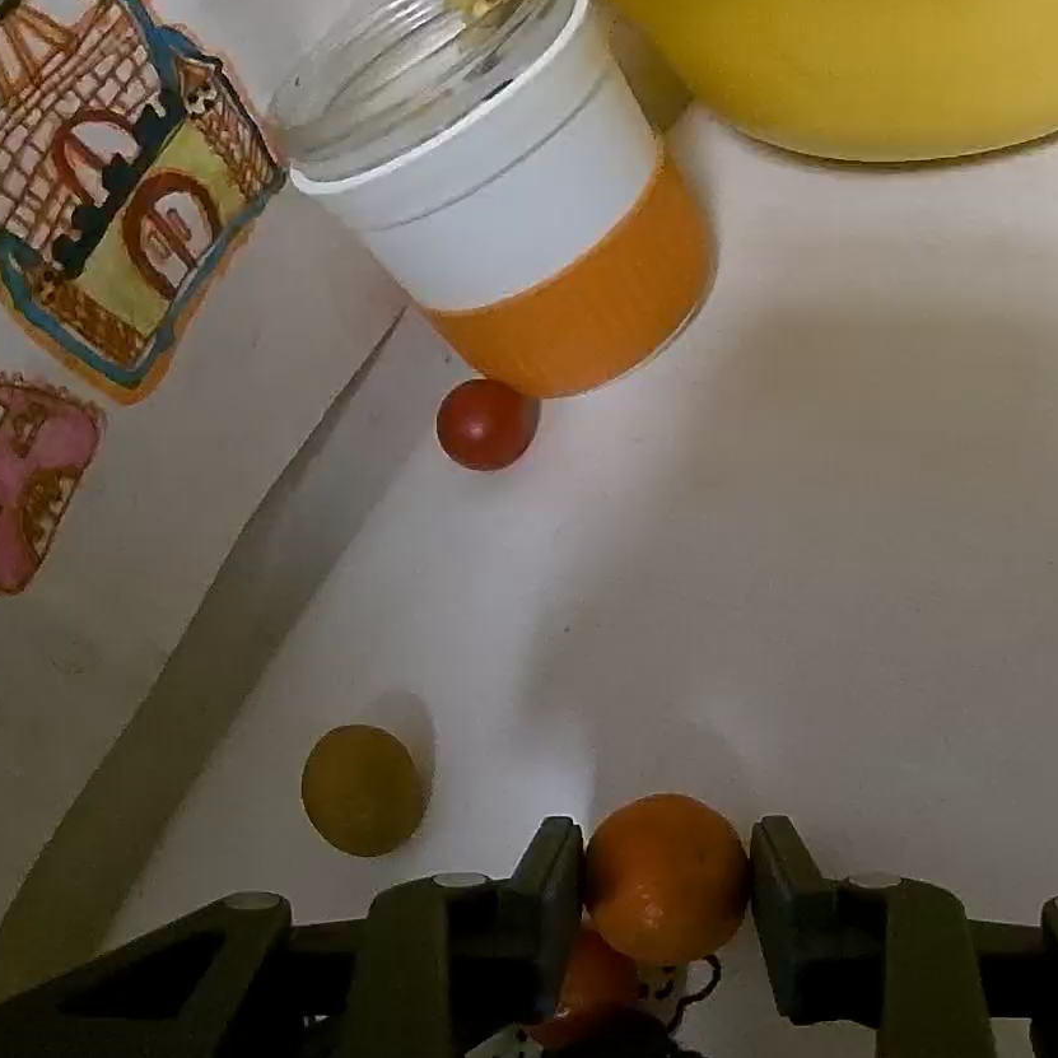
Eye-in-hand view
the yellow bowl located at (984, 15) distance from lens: 17.6cm
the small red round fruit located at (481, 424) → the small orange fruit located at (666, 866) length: 14.4cm
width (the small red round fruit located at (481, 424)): 2.6cm
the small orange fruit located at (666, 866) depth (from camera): 14.5cm
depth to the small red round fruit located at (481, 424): 24.7cm
